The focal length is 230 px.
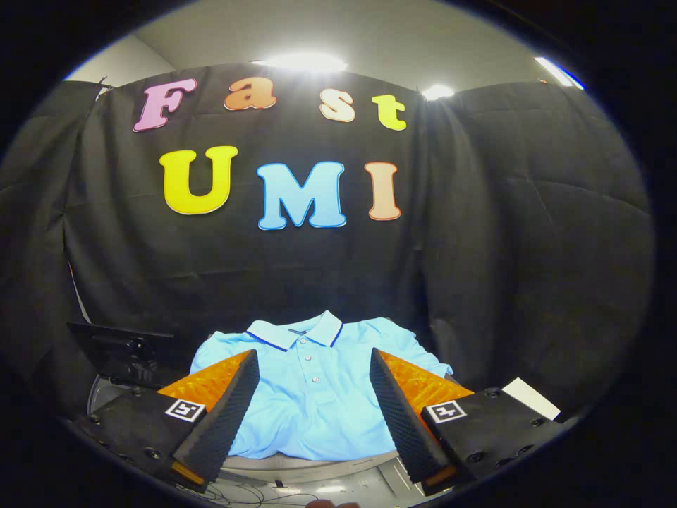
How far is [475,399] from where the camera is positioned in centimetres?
6.4

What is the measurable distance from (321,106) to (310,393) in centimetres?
114.5

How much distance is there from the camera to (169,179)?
0.703 m

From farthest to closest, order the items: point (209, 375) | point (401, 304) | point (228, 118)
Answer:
point (401, 304)
point (228, 118)
point (209, 375)

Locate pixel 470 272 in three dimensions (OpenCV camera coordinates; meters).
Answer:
(0.570, 0.085, 0.876)

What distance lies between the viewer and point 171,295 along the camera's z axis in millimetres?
753

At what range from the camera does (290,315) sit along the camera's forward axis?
989 millimetres

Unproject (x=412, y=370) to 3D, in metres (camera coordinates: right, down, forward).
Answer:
(0.043, 0.075, 0.110)

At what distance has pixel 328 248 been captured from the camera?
0.984 m

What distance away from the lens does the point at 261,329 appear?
0.368m

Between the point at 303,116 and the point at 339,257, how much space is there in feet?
2.451

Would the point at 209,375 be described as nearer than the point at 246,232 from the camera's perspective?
Yes

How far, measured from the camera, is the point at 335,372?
30.4 centimetres

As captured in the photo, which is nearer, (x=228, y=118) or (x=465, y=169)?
(x=228, y=118)

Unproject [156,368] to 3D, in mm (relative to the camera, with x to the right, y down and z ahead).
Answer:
(-403, 292, 330)

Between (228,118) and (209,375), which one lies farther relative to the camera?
(228,118)

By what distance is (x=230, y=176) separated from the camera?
80.5 centimetres

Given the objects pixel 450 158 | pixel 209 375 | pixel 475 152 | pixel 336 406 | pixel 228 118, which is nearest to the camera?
pixel 209 375

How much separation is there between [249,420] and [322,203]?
883mm

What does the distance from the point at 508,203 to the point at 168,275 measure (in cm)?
140.2

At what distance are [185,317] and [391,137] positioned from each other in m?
1.348

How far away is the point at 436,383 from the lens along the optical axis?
9.3 centimetres

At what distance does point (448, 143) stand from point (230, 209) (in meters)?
1.086
